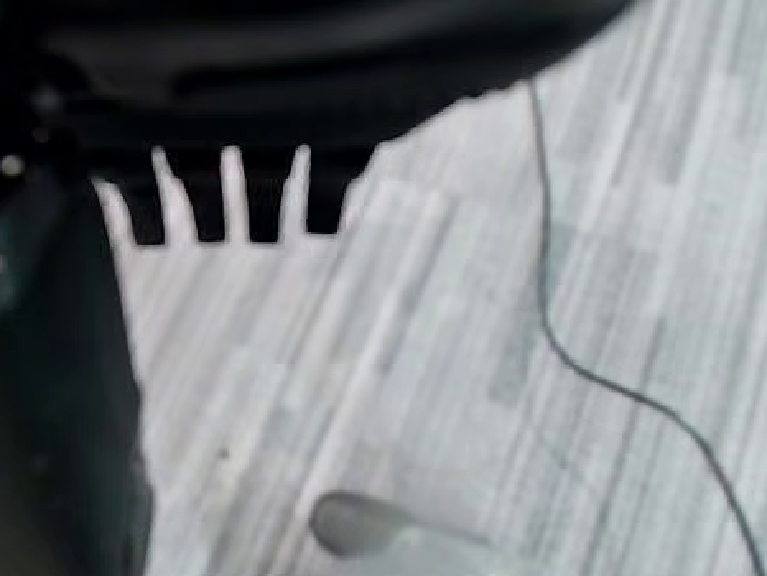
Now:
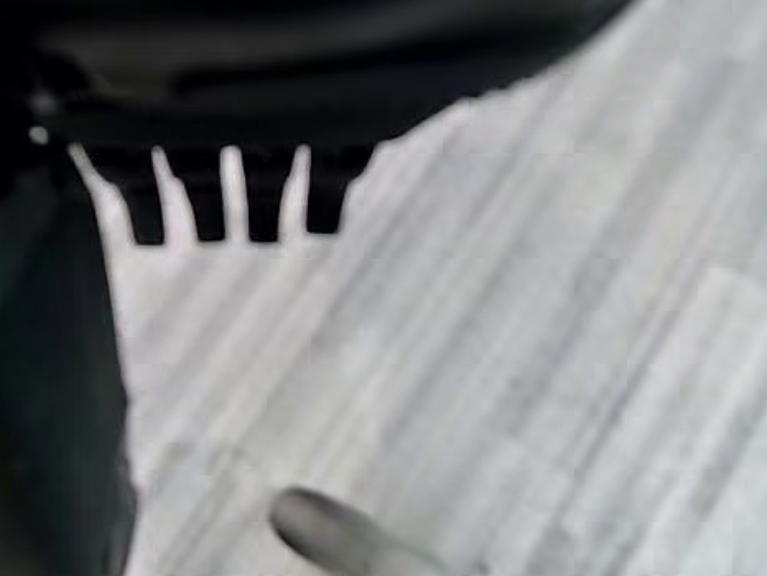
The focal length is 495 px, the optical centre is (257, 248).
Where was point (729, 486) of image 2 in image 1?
[410, 349]
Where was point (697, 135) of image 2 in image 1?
hidden
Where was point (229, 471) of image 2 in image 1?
hidden
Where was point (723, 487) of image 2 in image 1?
[406, 352]
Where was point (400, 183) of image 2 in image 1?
hidden
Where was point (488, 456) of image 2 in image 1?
[227, 369]
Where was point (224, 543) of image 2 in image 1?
hidden
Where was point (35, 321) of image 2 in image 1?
on the gripper
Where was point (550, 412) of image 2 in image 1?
[272, 321]
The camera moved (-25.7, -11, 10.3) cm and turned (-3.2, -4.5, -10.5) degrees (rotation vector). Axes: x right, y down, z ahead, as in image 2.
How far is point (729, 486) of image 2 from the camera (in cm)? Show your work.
In image 1: (410, 349)
Lens distortion: small
Corrected for the turn = (410, 349) rotated by (3.2, 4.5, 10.5) degrees = (432, 353)
Shift in x = 432 - 729 = -297 px
Pixels from centre = 432 - 257 = 175 px
Depth = (focal length × move right - pixels from centre × move ahead) / shift = (495 × (-25.7) - 175 × 10.3) / (-297) = (-12721.5 - 1802.5) / (-297) = -14524 / (-297) = 48.9 cm
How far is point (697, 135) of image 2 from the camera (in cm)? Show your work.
In image 1: hidden, so can't triangulate
Estimated depth ≈ 57.1 cm
